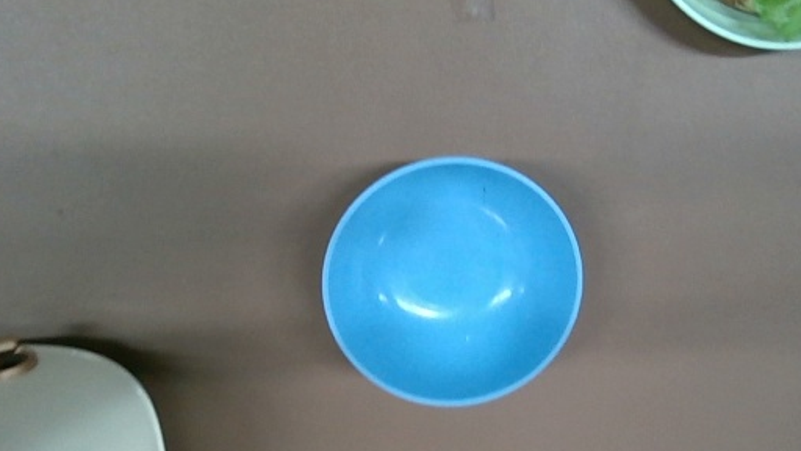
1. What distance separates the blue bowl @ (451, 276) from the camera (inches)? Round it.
That's 14 in.
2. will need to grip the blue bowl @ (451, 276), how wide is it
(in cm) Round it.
About 13 cm across.
